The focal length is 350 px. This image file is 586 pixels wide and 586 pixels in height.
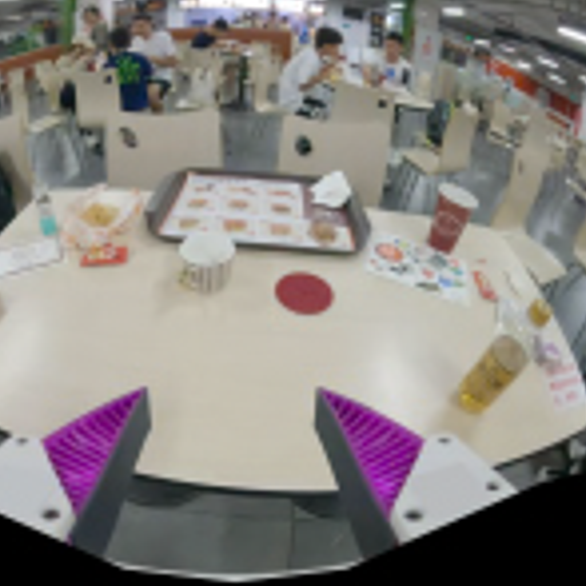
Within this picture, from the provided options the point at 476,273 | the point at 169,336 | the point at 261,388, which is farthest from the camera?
the point at 476,273

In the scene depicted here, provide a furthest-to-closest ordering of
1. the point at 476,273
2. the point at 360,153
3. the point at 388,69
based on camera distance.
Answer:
the point at 388,69
the point at 360,153
the point at 476,273

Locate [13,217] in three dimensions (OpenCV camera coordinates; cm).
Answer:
(-107.9, -28.2, 101.4)

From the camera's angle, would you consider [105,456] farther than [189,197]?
No

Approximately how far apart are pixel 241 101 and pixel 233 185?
3.822 metres

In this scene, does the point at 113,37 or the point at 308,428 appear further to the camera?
the point at 113,37

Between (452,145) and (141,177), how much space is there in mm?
1797

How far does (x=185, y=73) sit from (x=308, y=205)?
3122 mm

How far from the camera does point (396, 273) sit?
610 millimetres

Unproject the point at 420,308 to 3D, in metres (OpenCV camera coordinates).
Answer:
(0.212, 0.029, 0.550)

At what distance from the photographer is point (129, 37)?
1.919m

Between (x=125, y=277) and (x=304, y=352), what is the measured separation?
0.986 feet

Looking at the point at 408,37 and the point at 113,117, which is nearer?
the point at 113,117

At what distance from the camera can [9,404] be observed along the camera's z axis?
303mm

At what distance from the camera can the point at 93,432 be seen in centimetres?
10.0

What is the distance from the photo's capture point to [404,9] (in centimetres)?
482.7

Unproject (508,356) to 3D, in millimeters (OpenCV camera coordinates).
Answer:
(253, 78, 340)

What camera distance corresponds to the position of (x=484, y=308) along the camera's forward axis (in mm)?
572

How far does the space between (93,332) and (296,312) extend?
0.289m

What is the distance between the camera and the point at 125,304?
0.464m

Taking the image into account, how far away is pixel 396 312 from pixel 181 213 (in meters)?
0.443

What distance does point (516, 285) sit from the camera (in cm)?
63.7

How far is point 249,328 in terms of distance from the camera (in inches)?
18.50
